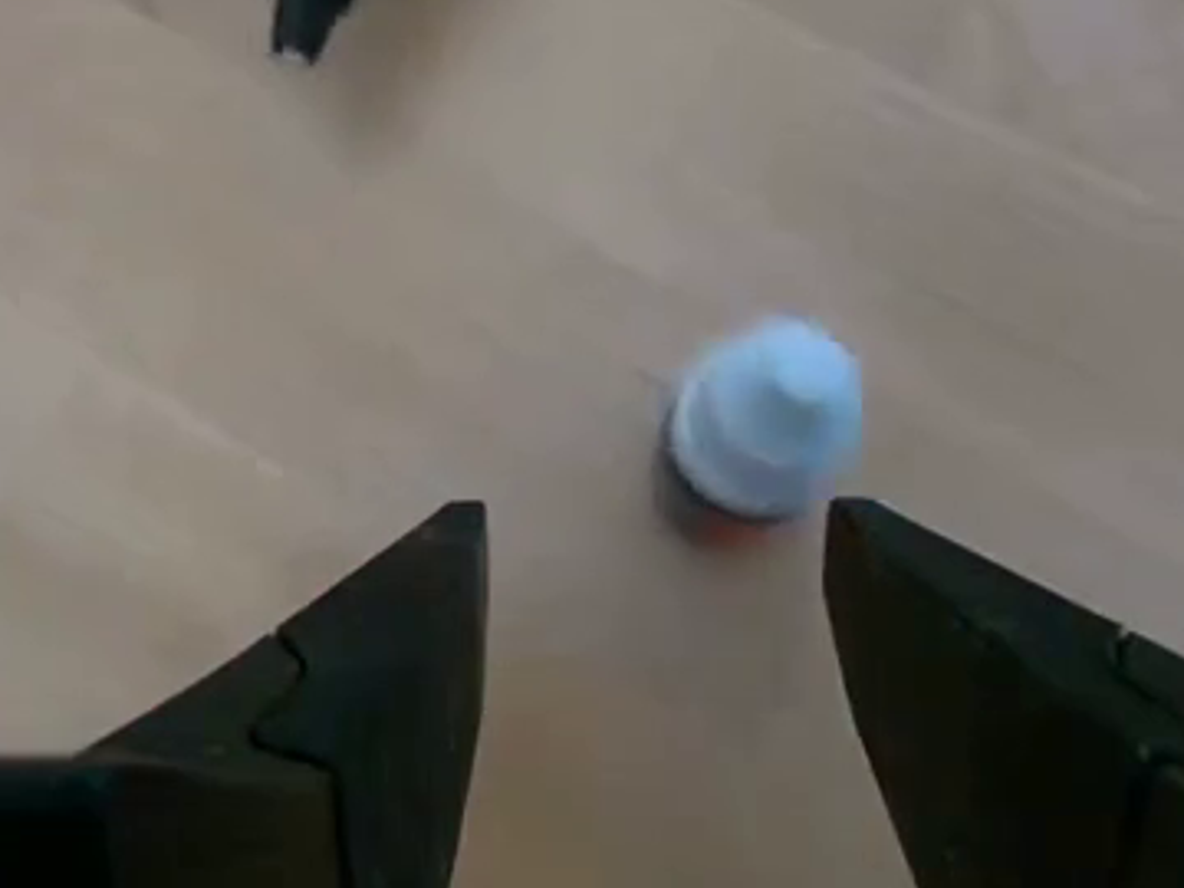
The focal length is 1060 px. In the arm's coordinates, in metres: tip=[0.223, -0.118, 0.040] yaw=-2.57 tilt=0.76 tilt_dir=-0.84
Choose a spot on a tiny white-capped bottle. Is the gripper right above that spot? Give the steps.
Tiny white-capped bottle: at (764, 422)
Going straight down, the gripper lands at: (668, 589)
Offset right in the picture ≈ 0.013 m
Offset up in the picture ≈ 0.016 m
Picture right, in the arm's axes = (cos(yaw), sin(yaw)) = (cos(-2.57), sin(-2.57)) = (-0.841, -0.541)
Picture up, in the arm's axes = (-sin(yaw), cos(yaw)) = (0.541, -0.841)
Move = offset right * picture right + offset up * picture up = 0.013 * (-0.841, -0.541) + 0.016 * (0.541, -0.841) = (-0.002, -0.020) m
New position = tip + move = (0.223, -0.118) + (-0.002, -0.020) = (0.221, -0.138) m
Length of the move = sqrt((-0.002)^2 + (-0.020)^2) = 0.02010 m
Lined up (within 0.02 m)? 0.02010 >= 0.02, so no
